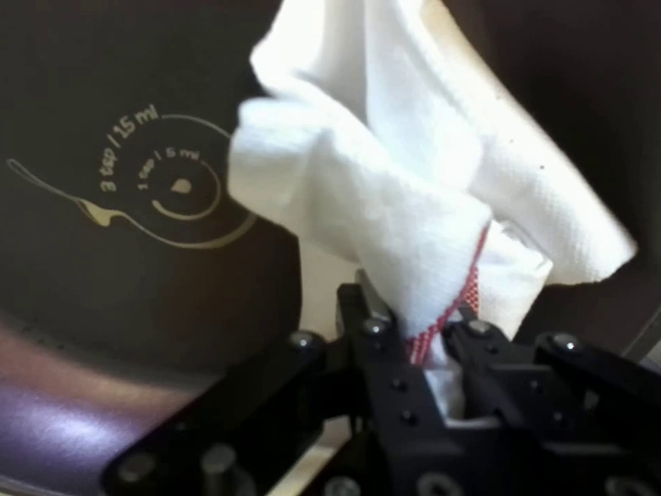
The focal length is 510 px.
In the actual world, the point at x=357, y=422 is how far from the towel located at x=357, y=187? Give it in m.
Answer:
Approximately 0.060 m.
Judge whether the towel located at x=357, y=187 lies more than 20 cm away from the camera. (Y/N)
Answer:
N
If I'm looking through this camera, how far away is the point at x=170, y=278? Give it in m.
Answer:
Around 0.208 m.
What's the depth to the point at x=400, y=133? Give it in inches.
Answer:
Around 5.5 in.
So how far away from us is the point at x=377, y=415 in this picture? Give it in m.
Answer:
About 0.091 m from the camera.
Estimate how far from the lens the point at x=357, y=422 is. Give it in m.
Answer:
0.125 m.
